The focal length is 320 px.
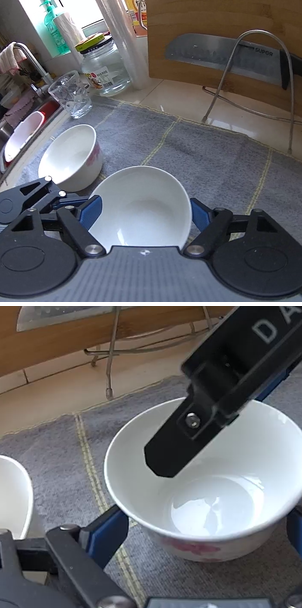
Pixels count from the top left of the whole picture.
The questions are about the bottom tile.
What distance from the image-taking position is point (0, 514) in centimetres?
19.4

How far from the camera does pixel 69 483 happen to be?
23.7 centimetres

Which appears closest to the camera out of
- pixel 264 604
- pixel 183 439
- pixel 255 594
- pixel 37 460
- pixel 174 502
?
pixel 264 604

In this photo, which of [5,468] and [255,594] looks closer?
[255,594]

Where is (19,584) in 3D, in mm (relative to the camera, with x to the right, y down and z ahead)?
(-34, 32, 71)

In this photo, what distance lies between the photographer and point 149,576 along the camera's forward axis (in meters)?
0.17

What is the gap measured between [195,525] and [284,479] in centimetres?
5.0

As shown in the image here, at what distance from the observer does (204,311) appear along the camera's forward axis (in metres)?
0.33

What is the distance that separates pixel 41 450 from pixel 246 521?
0.19 m

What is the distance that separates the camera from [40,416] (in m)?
0.33

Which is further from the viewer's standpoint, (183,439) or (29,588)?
(183,439)

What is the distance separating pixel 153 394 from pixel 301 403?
0.472 feet

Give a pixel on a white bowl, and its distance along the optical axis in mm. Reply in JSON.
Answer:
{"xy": [208, 472], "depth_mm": 179}

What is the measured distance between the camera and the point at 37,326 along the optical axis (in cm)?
29.1

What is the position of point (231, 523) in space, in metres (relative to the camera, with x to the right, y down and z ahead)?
(0.039, 0.034, 0.155)

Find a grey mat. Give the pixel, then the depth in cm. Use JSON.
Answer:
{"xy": [66, 446], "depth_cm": 27.4}

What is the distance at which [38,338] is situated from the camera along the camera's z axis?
0.969 feet

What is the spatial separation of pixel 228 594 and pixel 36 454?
19.8 cm

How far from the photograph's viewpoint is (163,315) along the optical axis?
12.63 inches
